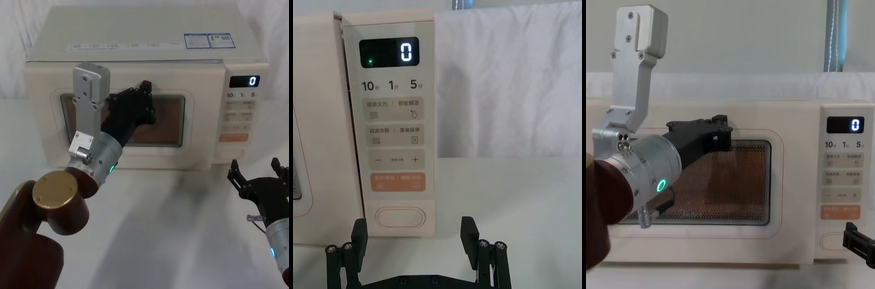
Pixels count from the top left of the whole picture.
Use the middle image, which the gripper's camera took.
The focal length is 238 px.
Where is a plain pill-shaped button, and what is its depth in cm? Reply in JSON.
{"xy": [401, 217], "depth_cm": 27.3}
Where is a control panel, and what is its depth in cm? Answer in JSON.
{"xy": [391, 121], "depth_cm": 23.1}
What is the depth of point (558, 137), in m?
0.566
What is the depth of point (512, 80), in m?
0.535
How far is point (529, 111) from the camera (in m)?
0.554
